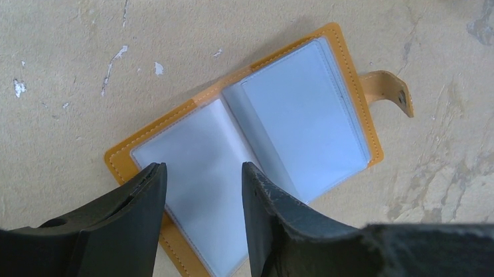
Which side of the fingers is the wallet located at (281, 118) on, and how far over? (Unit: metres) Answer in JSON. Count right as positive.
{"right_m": 0.046}
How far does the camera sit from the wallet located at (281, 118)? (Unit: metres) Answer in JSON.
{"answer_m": 0.173}
